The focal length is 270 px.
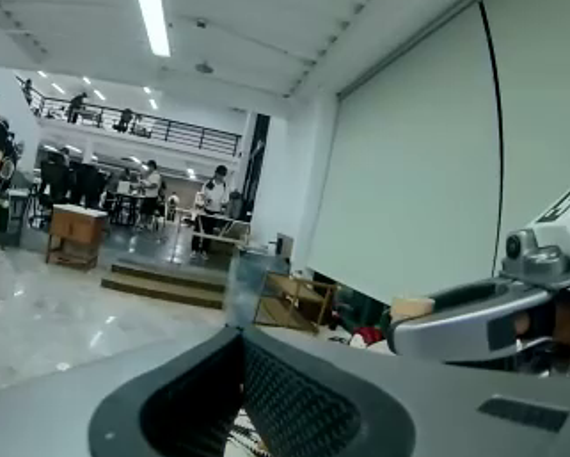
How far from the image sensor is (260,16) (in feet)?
6.416

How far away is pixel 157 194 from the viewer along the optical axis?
4.349 m

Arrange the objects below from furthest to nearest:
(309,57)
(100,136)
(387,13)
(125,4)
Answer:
1. (100,136)
2. (309,57)
3. (125,4)
4. (387,13)

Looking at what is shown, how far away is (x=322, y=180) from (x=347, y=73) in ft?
3.453

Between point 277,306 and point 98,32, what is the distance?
350.1 centimetres

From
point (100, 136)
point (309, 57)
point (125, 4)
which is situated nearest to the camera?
point (125, 4)

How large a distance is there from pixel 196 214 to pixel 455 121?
3.359 metres

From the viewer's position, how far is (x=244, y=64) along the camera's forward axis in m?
2.827

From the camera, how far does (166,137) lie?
14.822 ft

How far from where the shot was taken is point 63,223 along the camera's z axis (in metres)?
2.562

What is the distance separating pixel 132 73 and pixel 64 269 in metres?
2.739

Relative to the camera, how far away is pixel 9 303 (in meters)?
1.477

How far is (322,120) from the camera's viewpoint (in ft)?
8.713

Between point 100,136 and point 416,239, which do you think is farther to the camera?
point 100,136

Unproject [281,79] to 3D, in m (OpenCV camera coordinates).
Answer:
(0.004, -1.864, 3.076)

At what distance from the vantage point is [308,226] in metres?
2.690

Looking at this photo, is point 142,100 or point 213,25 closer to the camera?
point 213,25

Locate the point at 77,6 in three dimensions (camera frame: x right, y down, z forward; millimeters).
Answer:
(-1977, -2190, 1613)

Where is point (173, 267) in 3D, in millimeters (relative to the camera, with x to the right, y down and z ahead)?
(-1493, 557, 3428)

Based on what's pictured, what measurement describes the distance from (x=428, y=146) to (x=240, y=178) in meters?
3.658

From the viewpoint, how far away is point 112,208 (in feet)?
13.896

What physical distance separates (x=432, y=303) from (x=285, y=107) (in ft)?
12.596
